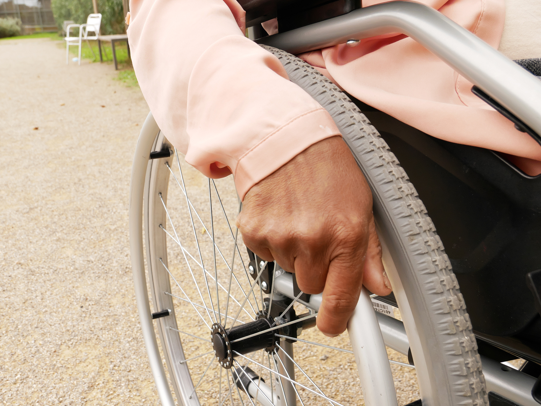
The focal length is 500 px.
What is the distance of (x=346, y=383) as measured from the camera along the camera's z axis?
5.40ft

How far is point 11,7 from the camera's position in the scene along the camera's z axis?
31118mm

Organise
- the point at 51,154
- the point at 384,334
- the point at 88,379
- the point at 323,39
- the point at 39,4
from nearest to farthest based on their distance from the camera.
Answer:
the point at 323,39, the point at 384,334, the point at 88,379, the point at 51,154, the point at 39,4

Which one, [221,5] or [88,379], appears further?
[88,379]

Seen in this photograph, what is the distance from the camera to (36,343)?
6.08 feet

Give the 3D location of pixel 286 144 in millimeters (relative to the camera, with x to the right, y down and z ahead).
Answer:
(17, -64, 542)

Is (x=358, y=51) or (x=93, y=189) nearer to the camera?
(x=358, y=51)

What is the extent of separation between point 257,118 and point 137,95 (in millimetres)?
5922

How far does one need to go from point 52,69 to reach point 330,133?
9776 millimetres

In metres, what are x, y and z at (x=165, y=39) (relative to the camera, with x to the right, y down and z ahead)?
(-0.15, -0.23, 0.71)

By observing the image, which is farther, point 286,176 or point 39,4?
point 39,4

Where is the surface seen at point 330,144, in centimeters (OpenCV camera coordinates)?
(6, -6, 55)

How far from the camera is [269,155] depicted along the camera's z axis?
548mm

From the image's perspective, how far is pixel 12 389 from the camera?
5.37ft

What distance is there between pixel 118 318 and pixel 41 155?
96.9 inches

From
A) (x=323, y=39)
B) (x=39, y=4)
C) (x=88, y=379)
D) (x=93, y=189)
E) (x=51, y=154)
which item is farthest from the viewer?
(x=39, y=4)

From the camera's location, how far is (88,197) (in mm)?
3173

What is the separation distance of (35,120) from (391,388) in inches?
210

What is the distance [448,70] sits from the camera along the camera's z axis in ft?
2.27

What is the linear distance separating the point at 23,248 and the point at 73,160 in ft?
4.86

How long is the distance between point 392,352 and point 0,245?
6.64 feet

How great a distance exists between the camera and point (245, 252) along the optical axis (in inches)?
94.7

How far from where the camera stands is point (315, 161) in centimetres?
54
